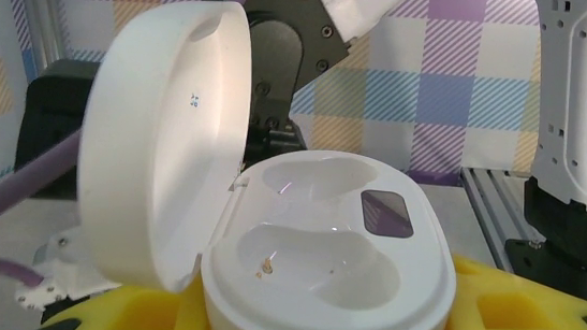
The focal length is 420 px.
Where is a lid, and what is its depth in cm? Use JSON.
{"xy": [189, 108], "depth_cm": 7.8}
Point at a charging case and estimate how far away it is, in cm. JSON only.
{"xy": [318, 248], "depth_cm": 6.4}
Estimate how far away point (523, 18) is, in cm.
65.2
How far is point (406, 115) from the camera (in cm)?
72.2
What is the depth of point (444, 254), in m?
0.07
